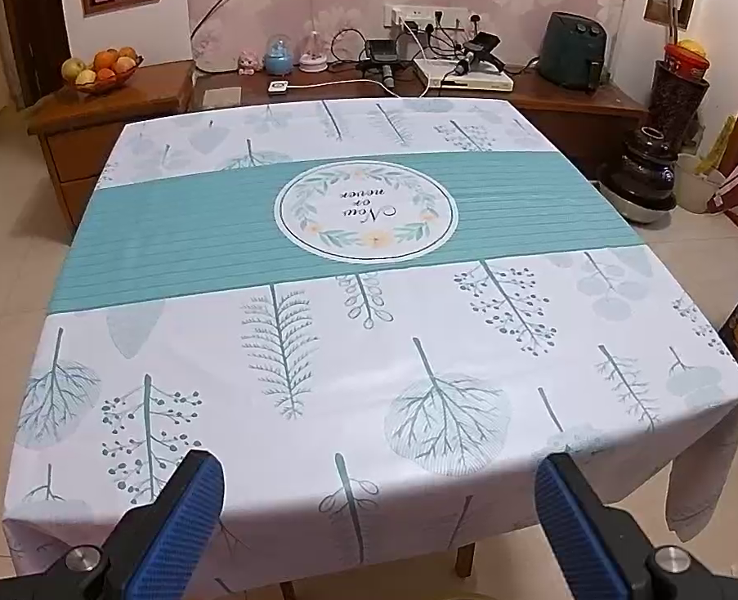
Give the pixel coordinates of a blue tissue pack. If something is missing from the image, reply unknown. unknown
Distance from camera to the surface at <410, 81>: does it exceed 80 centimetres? yes
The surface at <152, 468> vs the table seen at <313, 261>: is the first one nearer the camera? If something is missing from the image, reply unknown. yes
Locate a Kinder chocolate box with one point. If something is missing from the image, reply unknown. unknown
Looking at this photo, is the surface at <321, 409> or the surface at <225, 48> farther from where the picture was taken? the surface at <225, 48>
